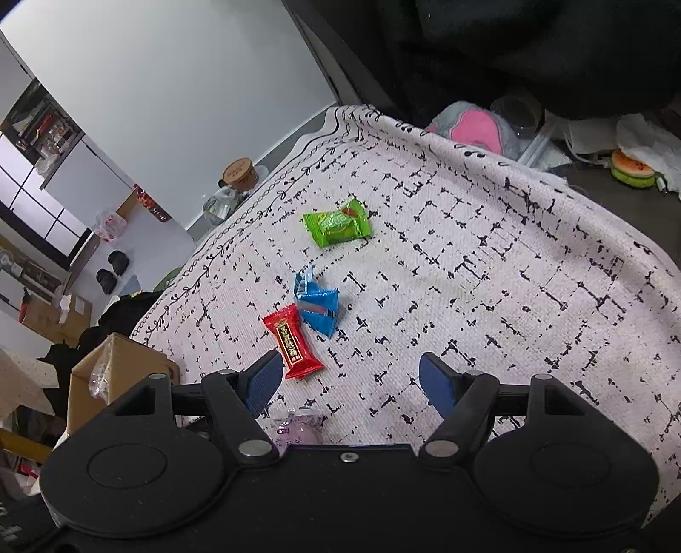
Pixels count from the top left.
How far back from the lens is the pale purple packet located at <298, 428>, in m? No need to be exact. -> approximately 0.22 m
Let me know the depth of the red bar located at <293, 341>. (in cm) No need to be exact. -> approximately 26 cm
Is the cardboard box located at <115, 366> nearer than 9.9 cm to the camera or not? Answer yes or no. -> no
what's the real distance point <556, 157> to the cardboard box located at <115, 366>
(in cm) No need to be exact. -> approximately 51 cm
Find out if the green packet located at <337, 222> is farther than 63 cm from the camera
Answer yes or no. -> no
